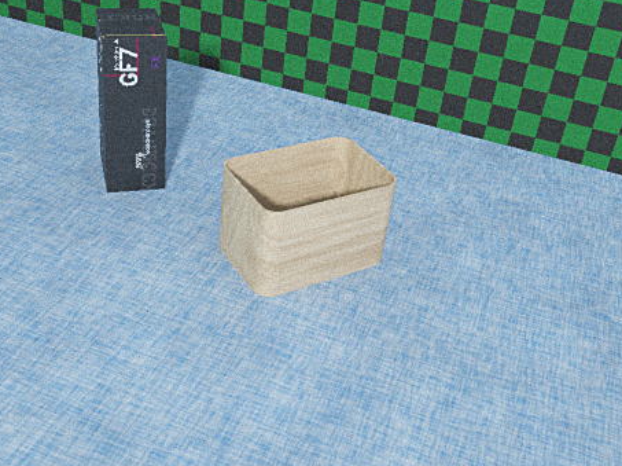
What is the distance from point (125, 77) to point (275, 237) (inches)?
7.2
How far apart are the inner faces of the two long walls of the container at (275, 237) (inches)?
3.0
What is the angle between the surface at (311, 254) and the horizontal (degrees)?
90
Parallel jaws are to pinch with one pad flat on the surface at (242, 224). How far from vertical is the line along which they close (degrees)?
90
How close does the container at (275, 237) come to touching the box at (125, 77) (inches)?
3.3
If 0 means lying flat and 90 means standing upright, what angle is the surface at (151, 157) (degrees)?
90
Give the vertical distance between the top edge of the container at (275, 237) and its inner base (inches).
2.9
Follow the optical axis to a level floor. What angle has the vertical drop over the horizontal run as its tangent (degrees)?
35
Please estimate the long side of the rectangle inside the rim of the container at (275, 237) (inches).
4.4
